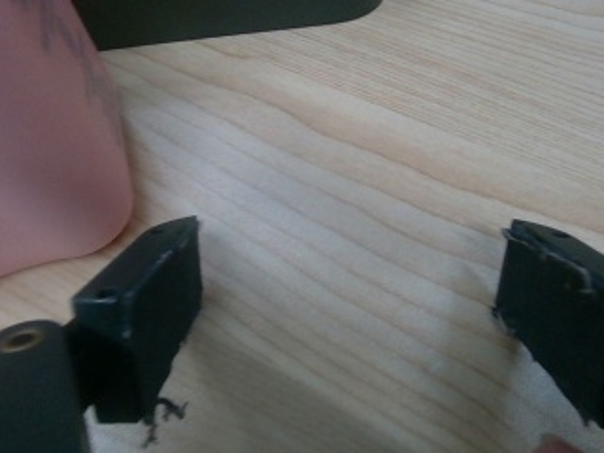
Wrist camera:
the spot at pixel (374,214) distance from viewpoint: 11.5 centimetres
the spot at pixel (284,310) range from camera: 10.2 centimetres
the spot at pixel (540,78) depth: 13.9 centimetres
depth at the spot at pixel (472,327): 9.9 centimetres
